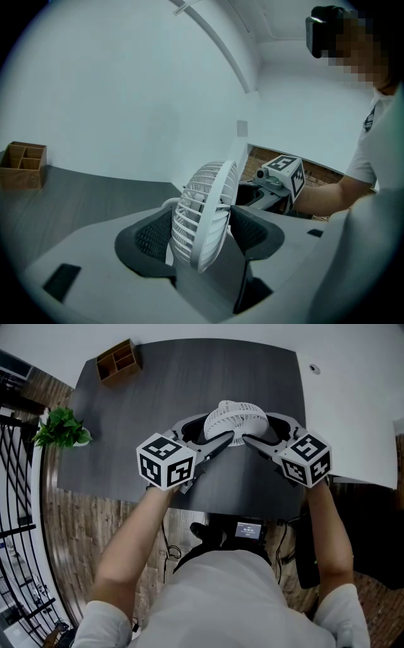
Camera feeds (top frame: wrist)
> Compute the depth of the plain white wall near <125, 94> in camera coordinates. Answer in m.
0.368 metres
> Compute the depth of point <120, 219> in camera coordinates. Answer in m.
0.049 metres
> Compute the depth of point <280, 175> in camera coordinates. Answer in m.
0.151 metres
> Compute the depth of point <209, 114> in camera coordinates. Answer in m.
0.813 metres
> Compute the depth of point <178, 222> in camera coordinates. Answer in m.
0.070 metres
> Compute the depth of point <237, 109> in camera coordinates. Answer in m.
1.096 metres
